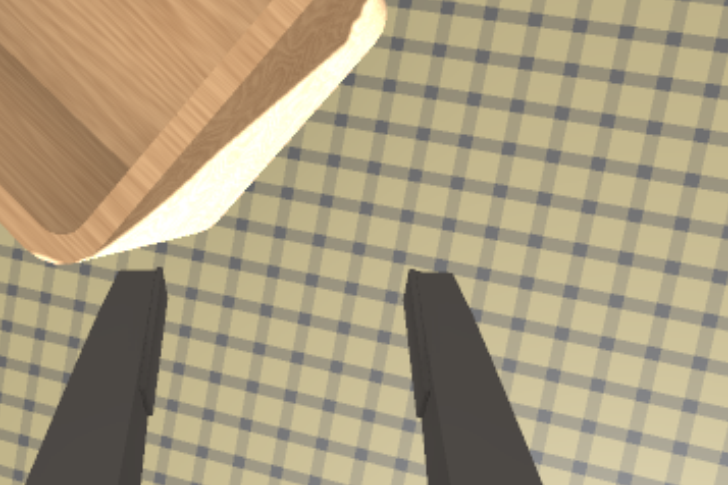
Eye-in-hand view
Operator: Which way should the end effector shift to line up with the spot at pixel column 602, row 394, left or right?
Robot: right
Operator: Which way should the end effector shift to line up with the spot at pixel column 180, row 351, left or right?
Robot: left
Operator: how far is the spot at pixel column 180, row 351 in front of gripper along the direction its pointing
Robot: 4.2 centimeters.
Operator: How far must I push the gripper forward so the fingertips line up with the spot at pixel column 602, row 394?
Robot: Estimated 2.1 centimeters.
